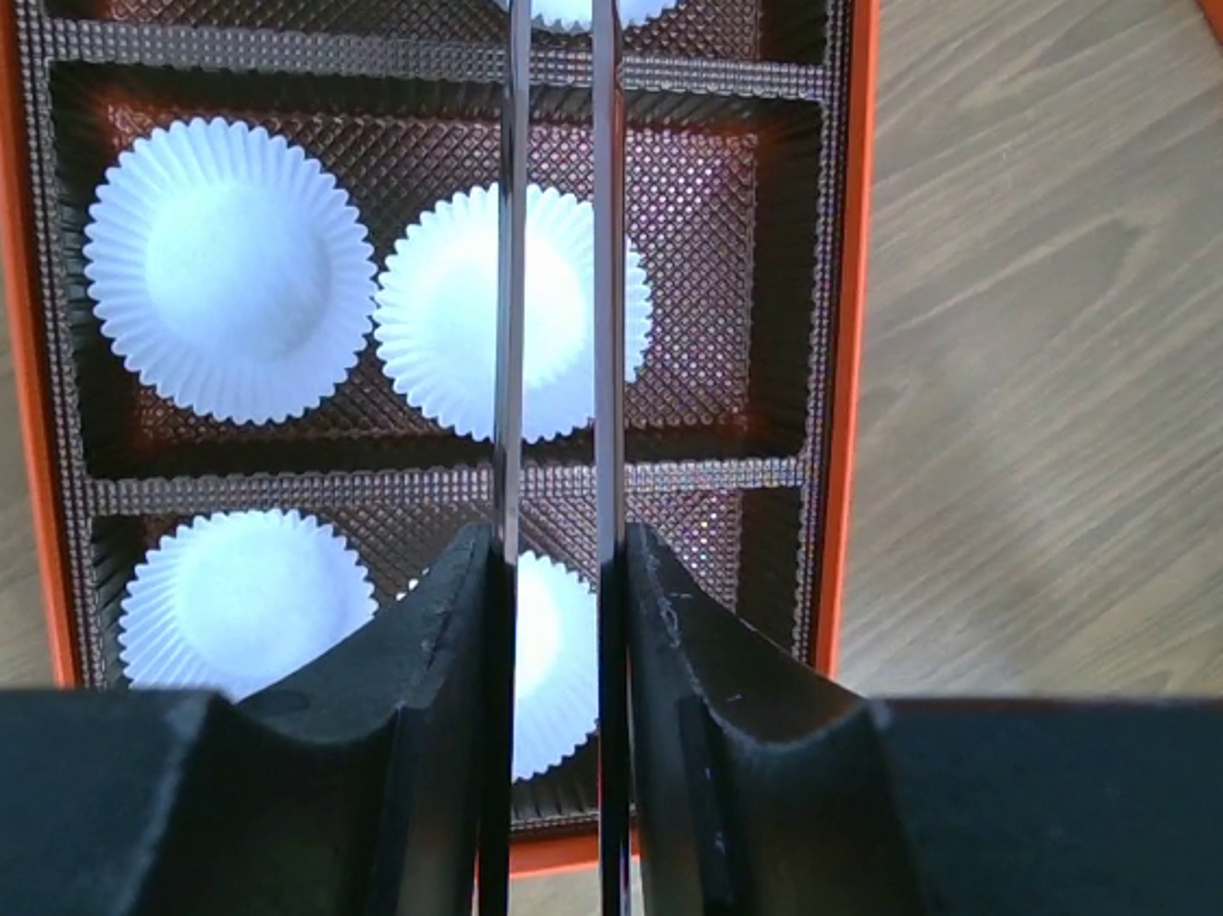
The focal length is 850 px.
The depth of the orange box seen at (x=845, y=77) is 22 centimeters.
The white paper cup seen at (x=229, y=257) is roughly 7 centimeters across.
The estimated depth of the white paper cup seen at (x=229, y=257) from the camera is 21 centimeters.
